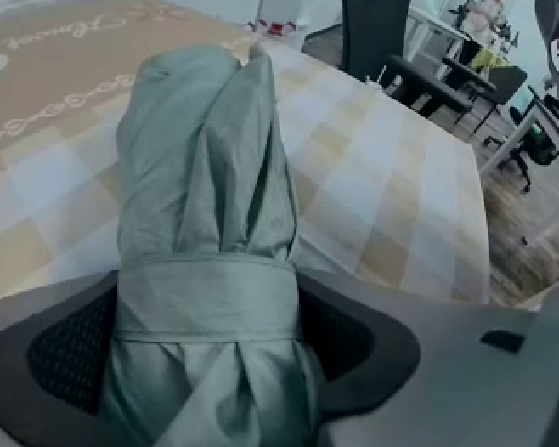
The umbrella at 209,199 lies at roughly 9.8 cm from the camera.
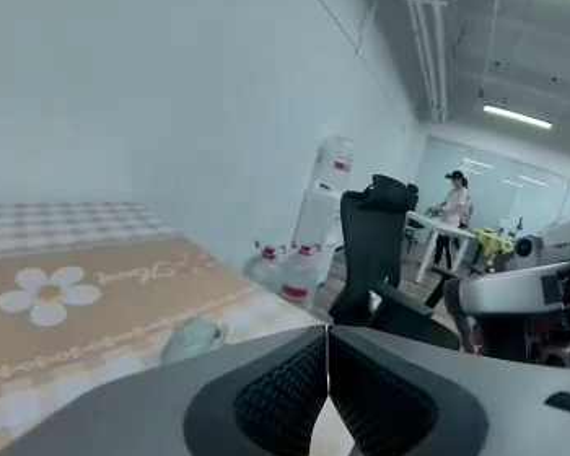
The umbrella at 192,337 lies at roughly 30.6 cm from the camera.
